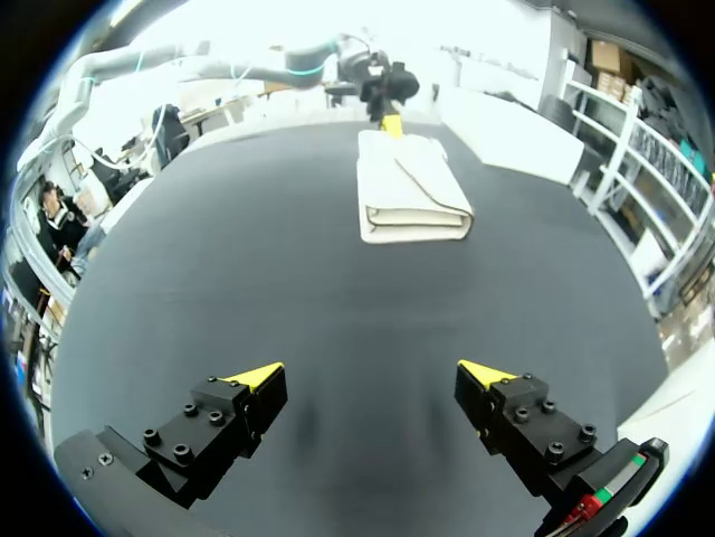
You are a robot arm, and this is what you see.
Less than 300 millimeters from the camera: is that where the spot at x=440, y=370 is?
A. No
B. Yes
B. Yes
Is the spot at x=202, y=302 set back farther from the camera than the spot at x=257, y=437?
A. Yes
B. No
A. Yes
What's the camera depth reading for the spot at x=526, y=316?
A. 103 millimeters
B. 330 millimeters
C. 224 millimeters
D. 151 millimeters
C. 224 millimeters
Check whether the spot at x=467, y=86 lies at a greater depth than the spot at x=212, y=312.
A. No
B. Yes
B. Yes
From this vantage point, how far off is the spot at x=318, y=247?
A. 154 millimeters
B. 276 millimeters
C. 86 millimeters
B. 276 millimeters
